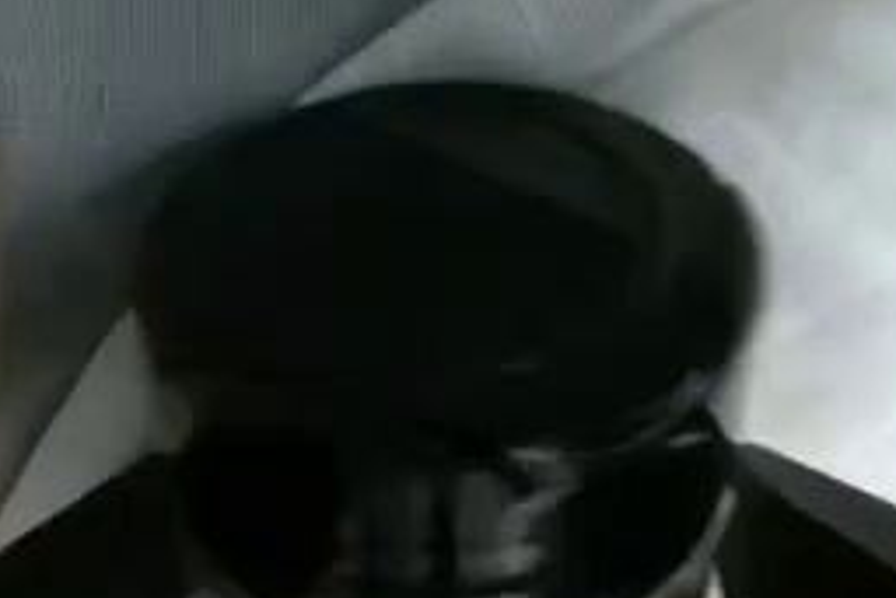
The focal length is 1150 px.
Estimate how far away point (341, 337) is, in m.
0.078
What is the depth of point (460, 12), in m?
0.093
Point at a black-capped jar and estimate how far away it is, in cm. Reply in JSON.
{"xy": [446, 470], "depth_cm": 7.4}
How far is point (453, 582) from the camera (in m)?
0.079
